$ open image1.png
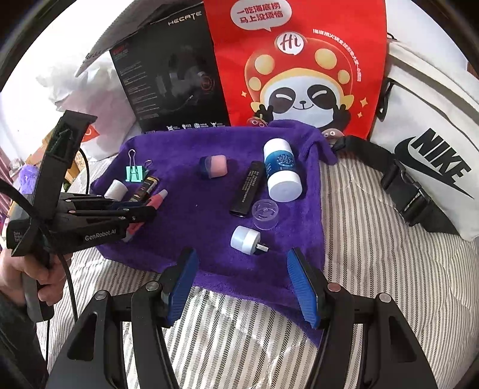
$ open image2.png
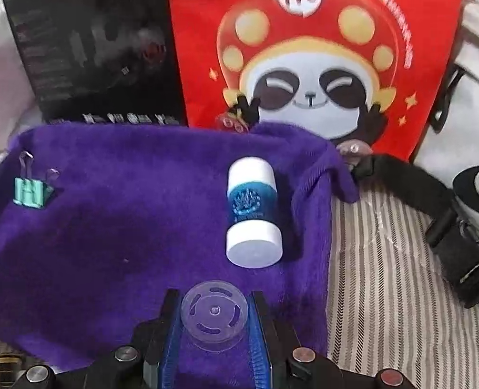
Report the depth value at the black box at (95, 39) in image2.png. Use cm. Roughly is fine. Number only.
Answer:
24
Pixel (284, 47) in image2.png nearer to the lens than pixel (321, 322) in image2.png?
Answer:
No
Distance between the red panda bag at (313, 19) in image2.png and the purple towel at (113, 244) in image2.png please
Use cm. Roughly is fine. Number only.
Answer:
23
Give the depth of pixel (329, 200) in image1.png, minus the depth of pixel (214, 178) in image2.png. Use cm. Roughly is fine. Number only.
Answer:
-5
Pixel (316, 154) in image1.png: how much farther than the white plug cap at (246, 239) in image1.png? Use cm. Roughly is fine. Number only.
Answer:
4
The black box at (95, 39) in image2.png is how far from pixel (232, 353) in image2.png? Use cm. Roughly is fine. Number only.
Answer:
30
